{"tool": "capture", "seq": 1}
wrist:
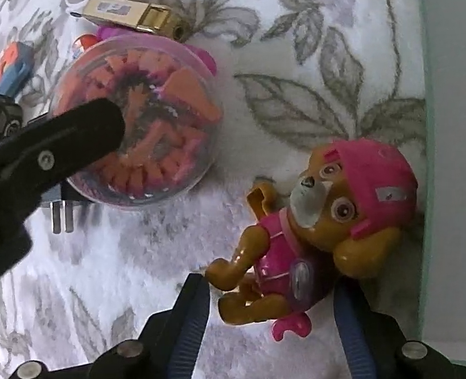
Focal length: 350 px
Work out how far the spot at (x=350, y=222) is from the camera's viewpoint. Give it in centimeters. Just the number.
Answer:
9.6
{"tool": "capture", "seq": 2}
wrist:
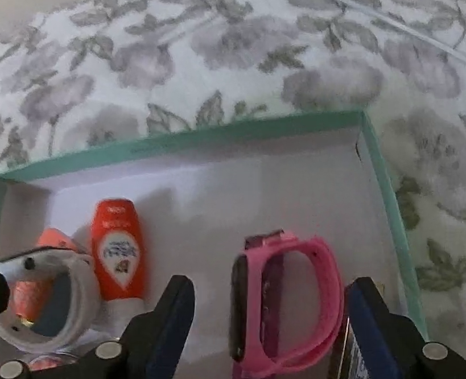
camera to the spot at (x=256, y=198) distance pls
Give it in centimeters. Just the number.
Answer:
18.8
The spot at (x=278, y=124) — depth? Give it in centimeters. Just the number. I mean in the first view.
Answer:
14.5
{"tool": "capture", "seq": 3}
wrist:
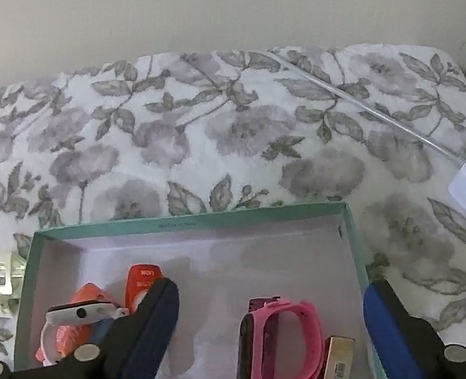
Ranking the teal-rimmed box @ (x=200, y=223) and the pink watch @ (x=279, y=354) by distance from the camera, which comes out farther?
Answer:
teal-rimmed box
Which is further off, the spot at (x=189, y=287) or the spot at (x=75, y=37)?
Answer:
spot at (x=75, y=37)
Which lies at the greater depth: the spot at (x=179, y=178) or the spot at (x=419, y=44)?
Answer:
spot at (x=419, y=44)
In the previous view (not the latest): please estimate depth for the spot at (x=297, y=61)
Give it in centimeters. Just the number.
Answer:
23.1
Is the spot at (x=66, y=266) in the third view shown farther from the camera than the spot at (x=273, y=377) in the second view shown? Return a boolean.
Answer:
True
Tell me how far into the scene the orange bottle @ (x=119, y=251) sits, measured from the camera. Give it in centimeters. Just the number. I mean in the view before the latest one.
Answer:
16.6
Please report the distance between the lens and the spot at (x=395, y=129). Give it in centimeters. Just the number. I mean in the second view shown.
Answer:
19.6
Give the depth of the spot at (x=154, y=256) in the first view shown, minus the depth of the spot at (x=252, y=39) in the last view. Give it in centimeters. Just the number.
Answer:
-22.2
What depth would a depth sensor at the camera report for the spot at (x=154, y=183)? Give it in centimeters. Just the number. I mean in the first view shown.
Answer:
13.2
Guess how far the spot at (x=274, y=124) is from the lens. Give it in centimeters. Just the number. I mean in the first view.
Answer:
14.6
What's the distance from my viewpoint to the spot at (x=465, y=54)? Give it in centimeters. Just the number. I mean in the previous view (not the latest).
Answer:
21.7
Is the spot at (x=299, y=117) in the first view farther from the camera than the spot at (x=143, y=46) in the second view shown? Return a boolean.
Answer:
False
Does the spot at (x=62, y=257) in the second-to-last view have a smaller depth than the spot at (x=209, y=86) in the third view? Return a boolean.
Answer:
True
